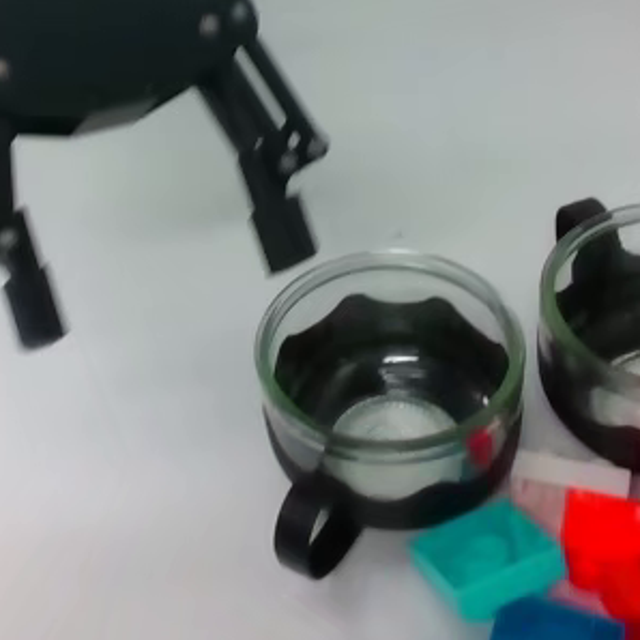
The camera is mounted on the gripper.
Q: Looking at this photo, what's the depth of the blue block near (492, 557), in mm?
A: The blue block near (492, 557) sits about 351 millimeters away.
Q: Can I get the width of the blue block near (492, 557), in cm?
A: 3.3 centimeters wide.
